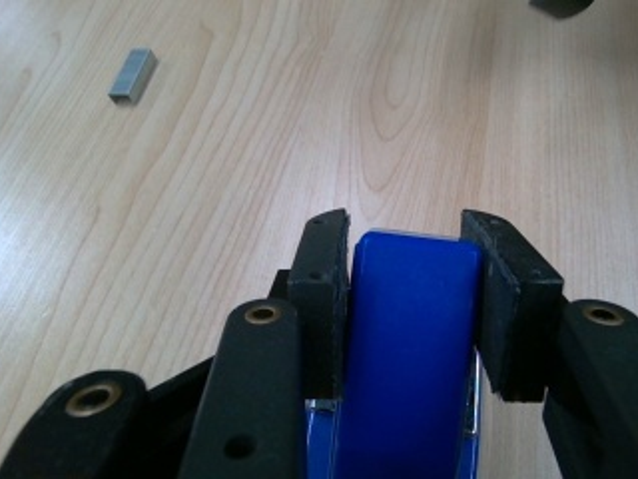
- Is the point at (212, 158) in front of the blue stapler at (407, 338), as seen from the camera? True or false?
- false
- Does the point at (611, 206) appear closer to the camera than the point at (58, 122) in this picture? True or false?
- true
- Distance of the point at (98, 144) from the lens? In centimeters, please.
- 23.7 cm
